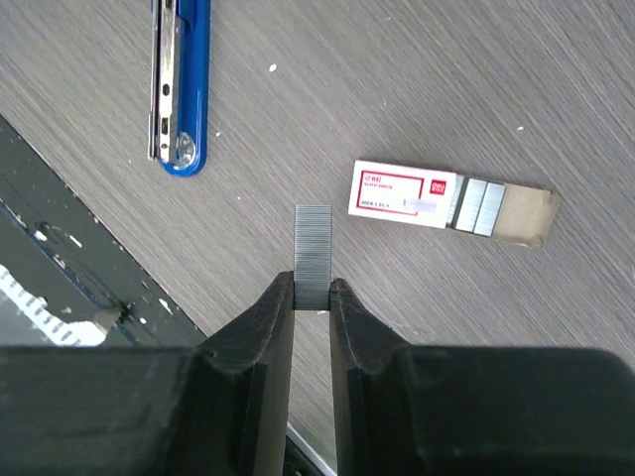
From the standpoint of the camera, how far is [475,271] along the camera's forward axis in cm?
28.5

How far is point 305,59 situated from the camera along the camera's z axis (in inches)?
10.47

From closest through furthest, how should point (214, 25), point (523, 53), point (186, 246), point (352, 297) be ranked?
1. point (352, 297)
2. point (523, 53)
3. point (214, 25)
4. point (186, 246)

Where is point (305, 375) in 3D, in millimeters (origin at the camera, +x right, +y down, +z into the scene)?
(-12, 117, 330)

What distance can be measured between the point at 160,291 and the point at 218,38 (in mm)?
206

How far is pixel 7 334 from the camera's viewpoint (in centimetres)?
36.5

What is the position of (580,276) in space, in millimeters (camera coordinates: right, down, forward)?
(187, 28, 274)

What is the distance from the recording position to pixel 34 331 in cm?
36.0

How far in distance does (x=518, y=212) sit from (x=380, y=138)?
107 millimetres

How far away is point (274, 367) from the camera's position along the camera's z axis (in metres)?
0.077

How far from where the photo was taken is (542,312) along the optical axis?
285 mm

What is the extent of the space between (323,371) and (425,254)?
130 mm

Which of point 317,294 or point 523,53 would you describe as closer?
point 317,294

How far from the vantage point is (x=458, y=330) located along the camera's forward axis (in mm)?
299

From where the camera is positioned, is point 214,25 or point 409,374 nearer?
point 409,374

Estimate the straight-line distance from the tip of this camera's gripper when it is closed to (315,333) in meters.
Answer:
0.180

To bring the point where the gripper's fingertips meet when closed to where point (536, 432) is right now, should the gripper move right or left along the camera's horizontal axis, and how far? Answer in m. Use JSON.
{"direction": "right", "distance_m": 0.020}

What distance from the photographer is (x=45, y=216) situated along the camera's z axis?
1.080 ft

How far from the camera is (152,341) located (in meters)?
0.344

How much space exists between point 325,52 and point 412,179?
0.105m

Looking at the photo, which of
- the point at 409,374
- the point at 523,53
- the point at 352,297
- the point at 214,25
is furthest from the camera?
the point at 214,25

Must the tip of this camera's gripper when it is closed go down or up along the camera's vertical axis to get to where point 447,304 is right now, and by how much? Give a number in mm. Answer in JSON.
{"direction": "down", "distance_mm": 33}

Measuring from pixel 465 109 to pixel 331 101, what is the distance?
0.090 meters

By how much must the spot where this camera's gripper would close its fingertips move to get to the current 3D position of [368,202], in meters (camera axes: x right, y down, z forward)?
(0.037, -0.042, 0.121)

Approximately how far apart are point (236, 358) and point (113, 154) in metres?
0.290

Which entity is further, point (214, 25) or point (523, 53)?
point (214, 25)

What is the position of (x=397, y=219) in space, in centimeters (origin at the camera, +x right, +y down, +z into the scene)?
(5.5, -1.3, 27.2)
